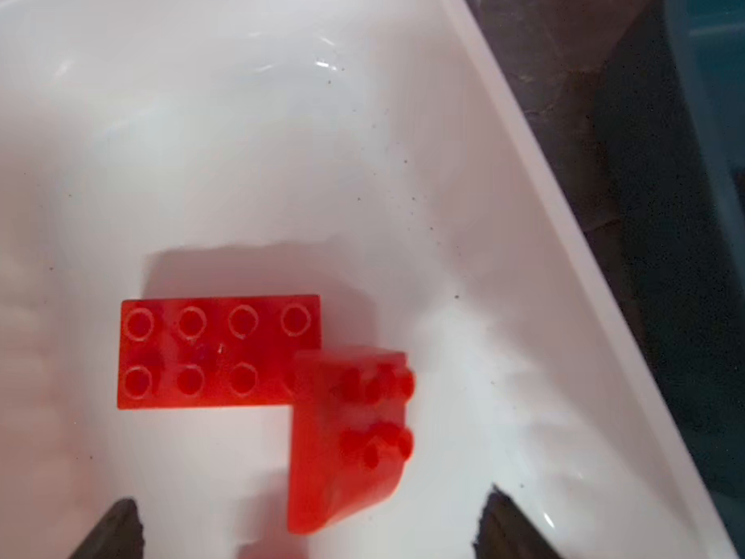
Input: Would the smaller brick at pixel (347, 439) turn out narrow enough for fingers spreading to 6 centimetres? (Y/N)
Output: Y.
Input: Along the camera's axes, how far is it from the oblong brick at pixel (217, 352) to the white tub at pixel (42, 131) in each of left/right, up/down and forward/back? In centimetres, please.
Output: 6.0 left, 6.6 up, 1.2 forward
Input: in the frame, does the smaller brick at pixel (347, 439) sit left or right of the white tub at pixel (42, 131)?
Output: right
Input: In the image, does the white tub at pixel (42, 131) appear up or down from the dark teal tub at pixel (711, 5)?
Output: down
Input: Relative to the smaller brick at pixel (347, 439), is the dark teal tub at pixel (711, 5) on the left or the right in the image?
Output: right
